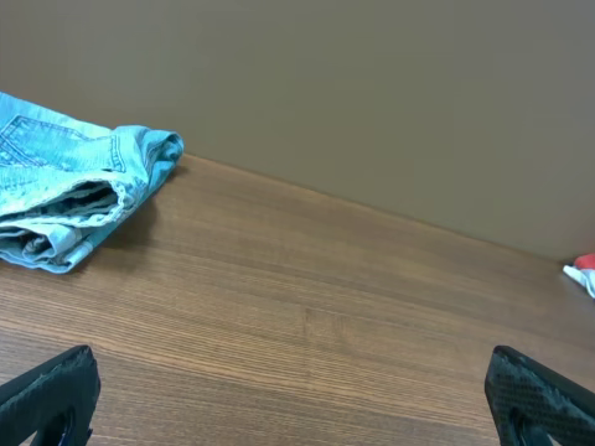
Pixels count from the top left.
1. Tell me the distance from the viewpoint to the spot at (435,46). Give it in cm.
about 53.0 centimeters
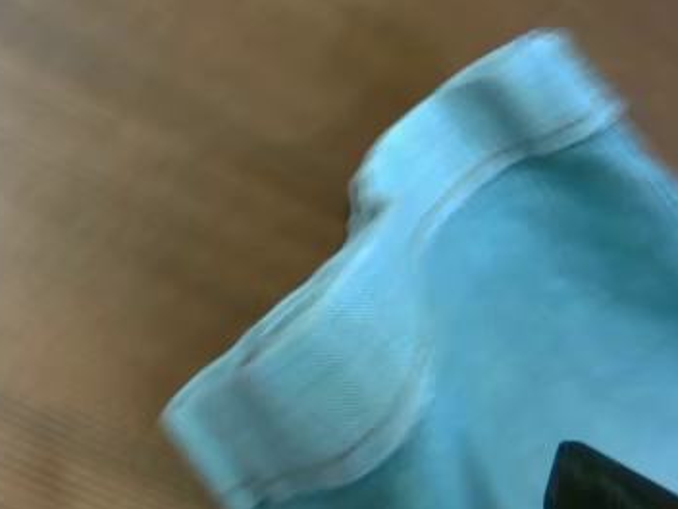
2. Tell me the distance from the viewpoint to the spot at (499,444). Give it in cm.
about 21.6 centimeters
